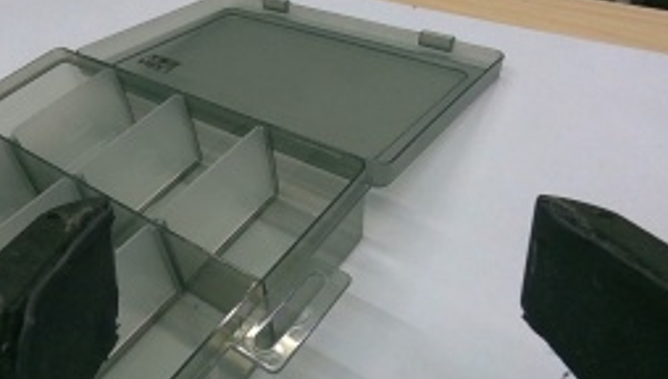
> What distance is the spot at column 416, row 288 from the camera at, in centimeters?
22.3 cm
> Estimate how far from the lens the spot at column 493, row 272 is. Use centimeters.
22.8 cm
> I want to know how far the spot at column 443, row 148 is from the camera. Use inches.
11.1 in
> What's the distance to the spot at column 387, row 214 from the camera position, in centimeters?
25.2 cm
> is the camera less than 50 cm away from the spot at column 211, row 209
yes
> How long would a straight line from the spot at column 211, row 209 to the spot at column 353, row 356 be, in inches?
3.1 in
